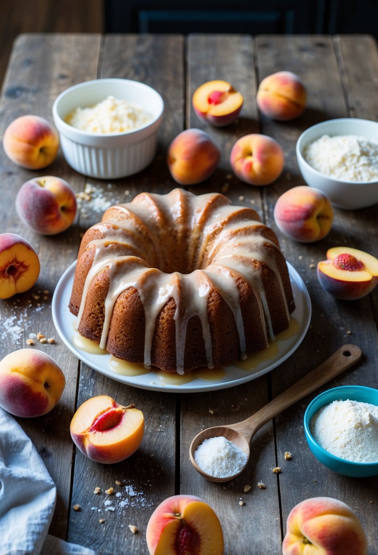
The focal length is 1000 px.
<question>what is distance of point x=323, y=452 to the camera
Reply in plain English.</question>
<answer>Roughly 38.2 inches.</answer>
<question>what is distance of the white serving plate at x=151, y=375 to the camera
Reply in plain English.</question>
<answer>Roughly 41.9 inches.</answer>
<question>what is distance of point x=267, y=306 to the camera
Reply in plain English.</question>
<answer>Roughly 43.0 inches.</answer>
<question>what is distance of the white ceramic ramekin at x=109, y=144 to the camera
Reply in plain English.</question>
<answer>Roughly 51.9 inches.</answer>
